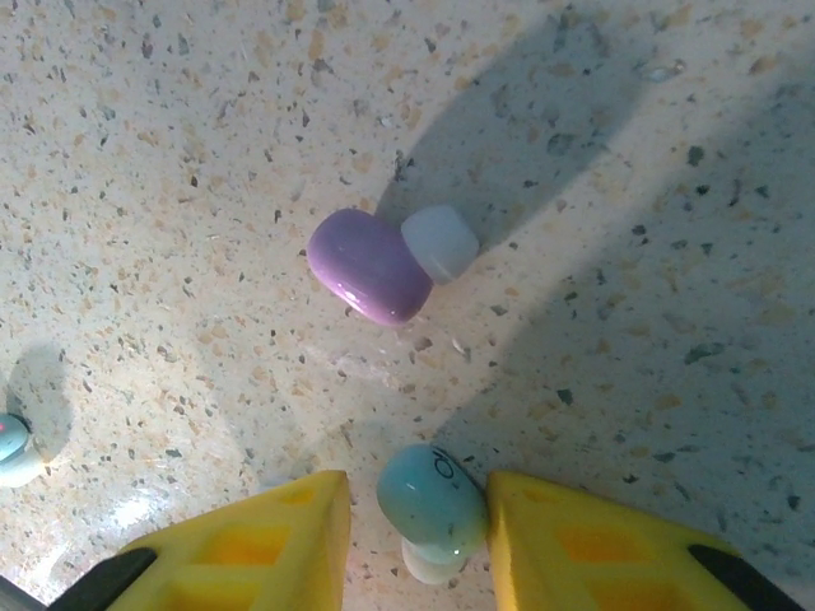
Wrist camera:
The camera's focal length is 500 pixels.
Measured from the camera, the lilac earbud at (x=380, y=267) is 75 mm away.
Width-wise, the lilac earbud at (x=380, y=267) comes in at 21 mm.
